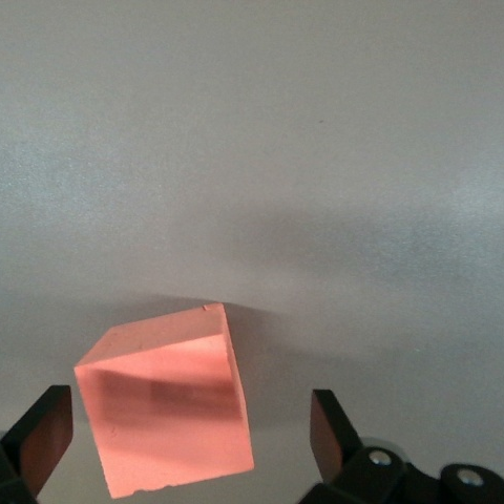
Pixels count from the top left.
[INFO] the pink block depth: 16.4 cm
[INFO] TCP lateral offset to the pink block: 1.3 cm left
